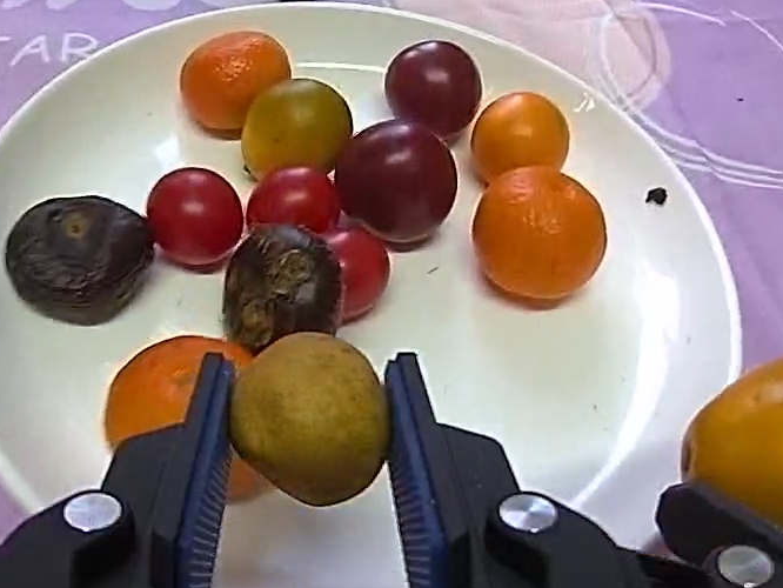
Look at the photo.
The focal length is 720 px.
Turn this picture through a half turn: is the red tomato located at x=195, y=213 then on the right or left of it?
right
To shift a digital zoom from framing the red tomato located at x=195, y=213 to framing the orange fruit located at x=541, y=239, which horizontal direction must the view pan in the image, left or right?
right
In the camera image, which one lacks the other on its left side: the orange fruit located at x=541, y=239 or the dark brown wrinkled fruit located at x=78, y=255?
the dark brown wrinkled fruit
